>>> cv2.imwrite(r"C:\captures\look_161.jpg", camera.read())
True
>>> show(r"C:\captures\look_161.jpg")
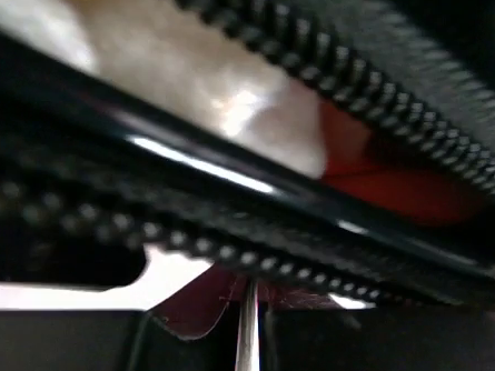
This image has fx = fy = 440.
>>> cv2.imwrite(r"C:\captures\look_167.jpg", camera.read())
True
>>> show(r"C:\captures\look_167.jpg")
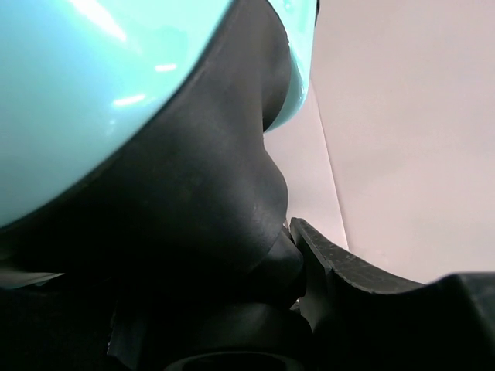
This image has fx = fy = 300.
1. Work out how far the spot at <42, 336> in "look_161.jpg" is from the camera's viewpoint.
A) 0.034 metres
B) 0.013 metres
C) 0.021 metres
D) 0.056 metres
A)
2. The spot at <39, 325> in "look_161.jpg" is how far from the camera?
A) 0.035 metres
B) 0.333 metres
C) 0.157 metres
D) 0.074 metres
A)
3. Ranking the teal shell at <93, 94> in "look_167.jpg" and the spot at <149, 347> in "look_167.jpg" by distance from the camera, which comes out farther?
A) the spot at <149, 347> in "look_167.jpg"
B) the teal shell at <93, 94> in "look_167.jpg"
A)
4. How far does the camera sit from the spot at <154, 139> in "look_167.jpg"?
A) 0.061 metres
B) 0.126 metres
A)
